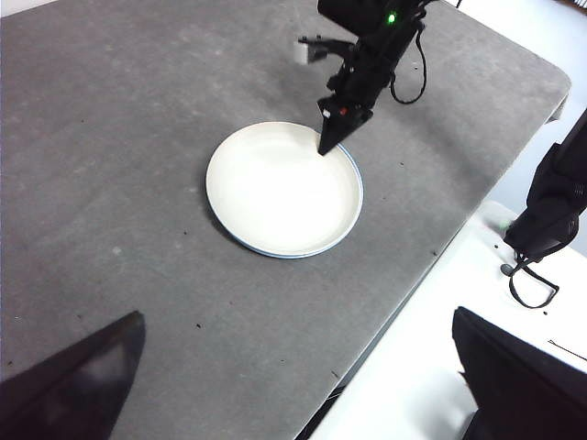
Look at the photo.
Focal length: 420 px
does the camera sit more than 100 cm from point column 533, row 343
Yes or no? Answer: no
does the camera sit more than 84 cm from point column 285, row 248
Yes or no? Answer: no
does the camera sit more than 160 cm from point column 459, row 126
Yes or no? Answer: no
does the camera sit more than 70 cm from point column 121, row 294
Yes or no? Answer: no
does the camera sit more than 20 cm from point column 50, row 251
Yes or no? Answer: yes
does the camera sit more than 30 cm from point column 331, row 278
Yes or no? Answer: yes
